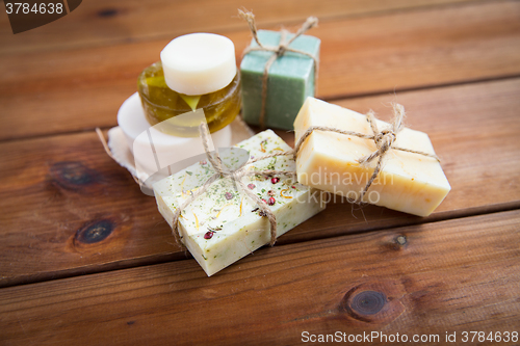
**For a two-finger grasp, how wide is the green soap bar near (x=279, y=81), in centimetres?**
5.3 centimeters

**How much does the yellow soap bar near (x=353, y=177) measure along its longest side, in centimetres?**
7.7 centimeters

**The green soap bar near (x=279, y=81) and the yellow soap bar near (x=353, y=177): which of them is farther from the lens?**
the green soap bar

